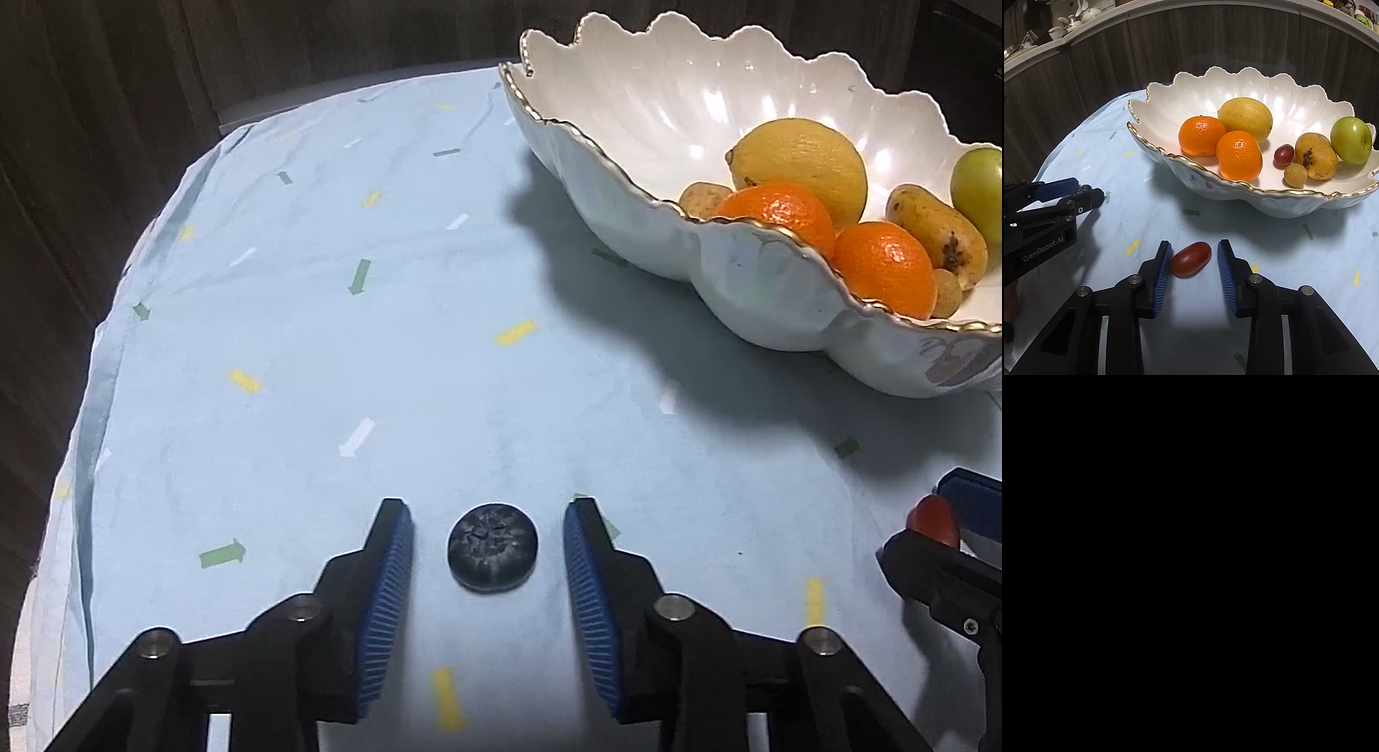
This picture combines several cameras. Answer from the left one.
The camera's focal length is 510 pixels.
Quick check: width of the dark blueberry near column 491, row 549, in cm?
The dark blueberry near column 491, row 549: about 2.1 cm.
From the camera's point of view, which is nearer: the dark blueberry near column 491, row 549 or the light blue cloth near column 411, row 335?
Closer: the dark blueberry
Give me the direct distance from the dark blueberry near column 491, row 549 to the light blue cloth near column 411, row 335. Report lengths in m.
Just about 0.080 m.
